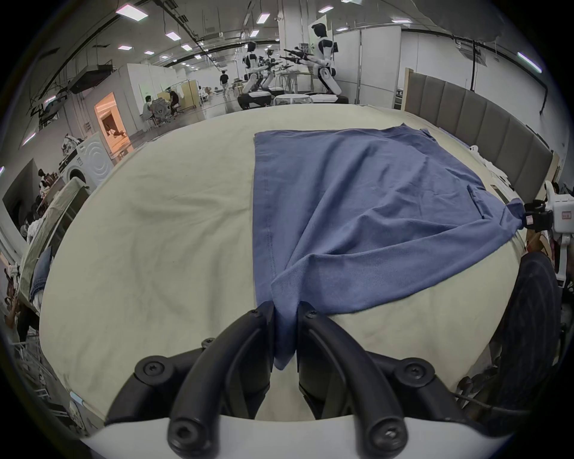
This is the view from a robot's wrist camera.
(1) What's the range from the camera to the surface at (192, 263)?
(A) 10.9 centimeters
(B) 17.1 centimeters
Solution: B
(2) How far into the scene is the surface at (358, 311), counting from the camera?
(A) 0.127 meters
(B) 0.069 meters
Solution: A
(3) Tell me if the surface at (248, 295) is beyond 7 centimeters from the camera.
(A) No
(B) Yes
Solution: B
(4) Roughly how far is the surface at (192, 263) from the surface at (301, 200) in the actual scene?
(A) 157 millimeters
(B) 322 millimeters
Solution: A
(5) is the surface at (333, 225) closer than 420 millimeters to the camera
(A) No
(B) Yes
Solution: B
